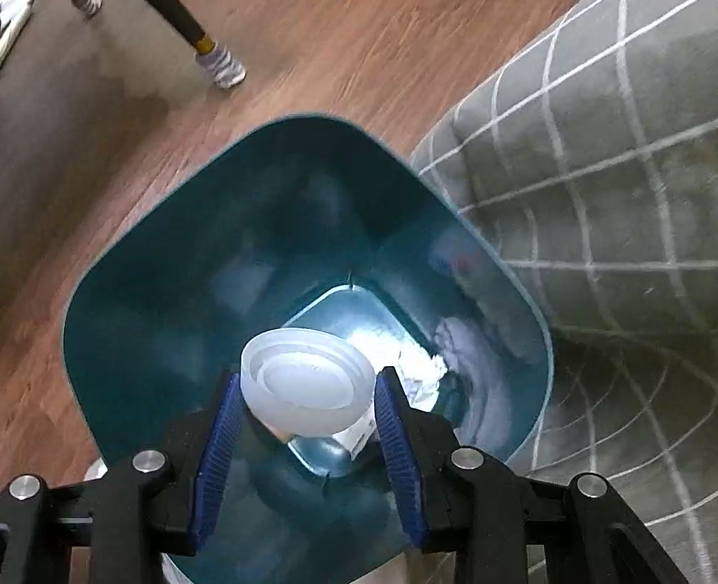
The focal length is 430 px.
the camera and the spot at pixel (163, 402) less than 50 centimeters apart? Yes
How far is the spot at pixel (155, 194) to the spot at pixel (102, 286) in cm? Around 37.3 centimeters
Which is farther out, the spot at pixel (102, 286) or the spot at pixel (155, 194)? The spot at pixel (155, 194)
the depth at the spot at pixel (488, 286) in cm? Around 22.5 centimeters
